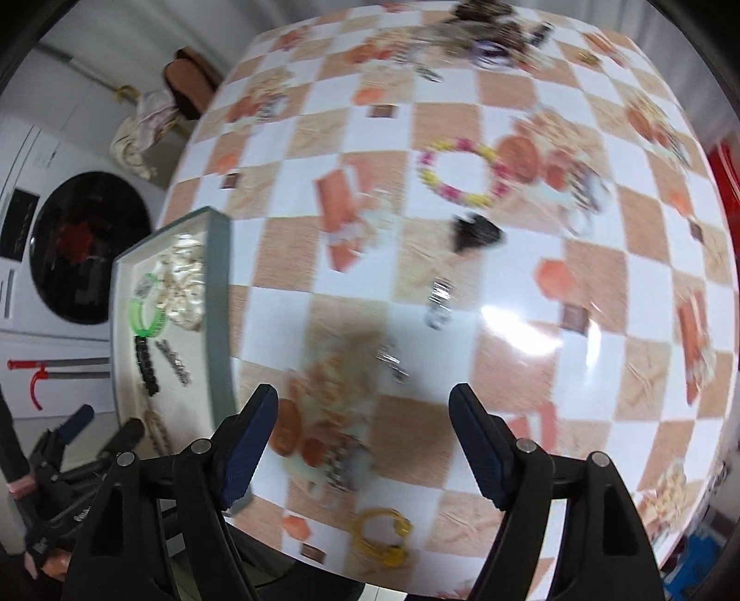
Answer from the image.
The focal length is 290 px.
### What's farther from the viewpoint: the point at 312,133 or the point at 486,296?
The point at 312,133.

### What depth does the camera see the point at 200,315 at?
22.6cm.

### Judging from the image, how far is the point at 471,437 from the point at 559,392?
12.9cm.

### How far from the camera would you say the point at 471,437 is?
8.6cm.

### Measured from the camera, is the point at 443,202 farther than the point at 264,122? Write 1 for yes and 0 for no.
0

### What distance separates the point at 559,392 from the camera?
16.2cm.

